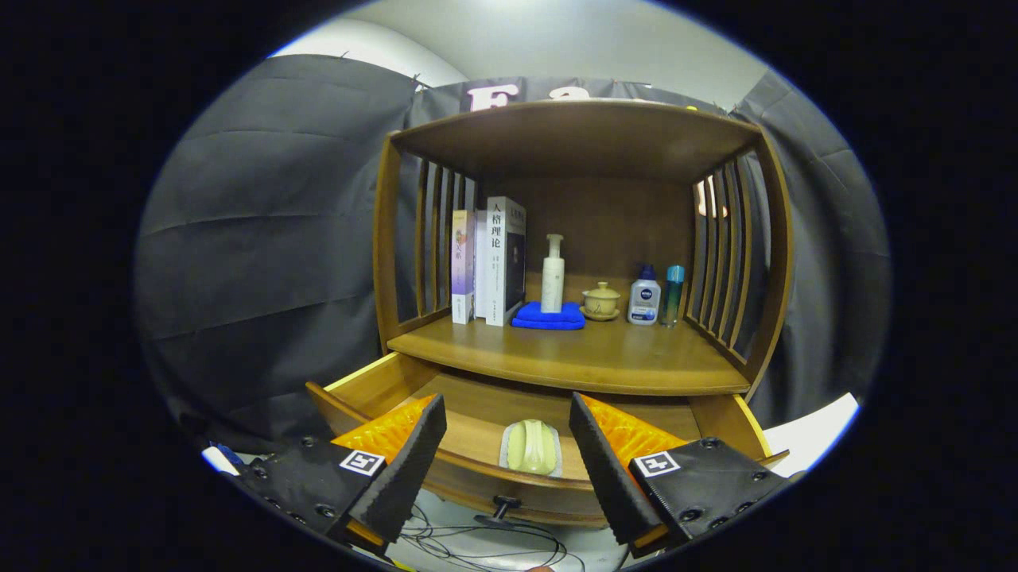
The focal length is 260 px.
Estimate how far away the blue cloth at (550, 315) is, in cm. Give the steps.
True size ≈ 12.0 cm
Edge pixels: (517, 314), (583, 317)
Size in the image = sqrt((583 - 517)^2 + (317 - 314)^2) = 66 px
Depth = focal length * true size / size in the image = 260 * 12.0 / 66 = 47.3 cm
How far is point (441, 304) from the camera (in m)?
0.524
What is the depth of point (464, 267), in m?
0.459
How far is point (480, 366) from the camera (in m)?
0.312
